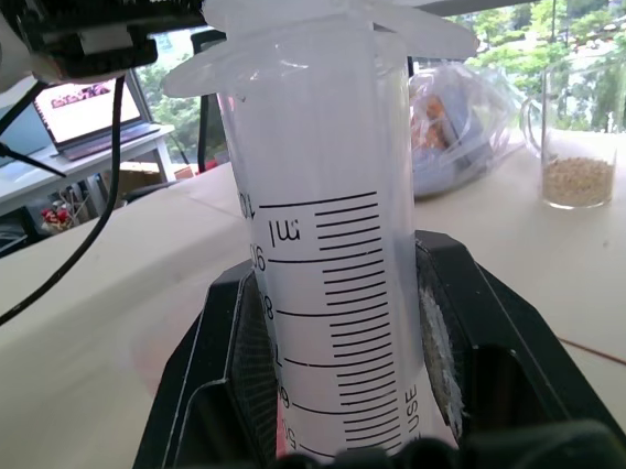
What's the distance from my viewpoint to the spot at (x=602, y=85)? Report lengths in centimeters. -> It's roughly 35.5 cm from the lens.
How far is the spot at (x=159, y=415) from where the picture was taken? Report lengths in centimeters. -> It's roughly 5.9 cm from the lens.
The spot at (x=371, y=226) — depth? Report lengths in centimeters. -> 7.4 cm.
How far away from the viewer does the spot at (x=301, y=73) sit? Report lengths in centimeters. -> Roughly 7.0 cm.
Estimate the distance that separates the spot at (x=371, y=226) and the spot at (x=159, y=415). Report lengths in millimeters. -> About 44 mm, straight-line.
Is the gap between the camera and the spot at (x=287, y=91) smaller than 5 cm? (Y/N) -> N.
